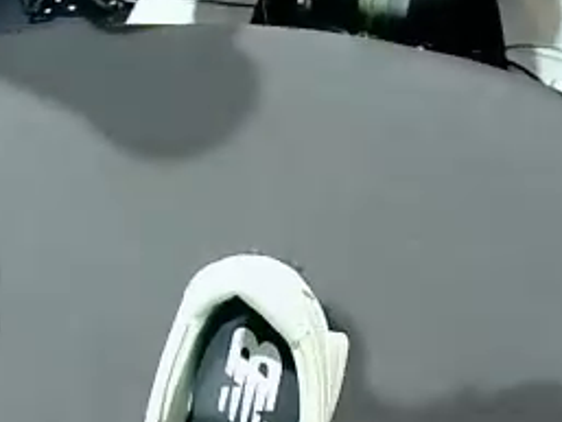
(1) Given the spot at x=423, y=132 and the spot at x=302, y=12, return the one closer to the camera.
Solution: spot at x=423, y=132
(2) Which is the more faraway one, the spot at x=92, y=305 or the spot at x=267, y=121?
Solution: spot at x=267, y=121
(3) How far is the spot at x=202, y=165 located from the spot at x=261, y=116? (in cm) Leave out the unit.
Solution: 5.8
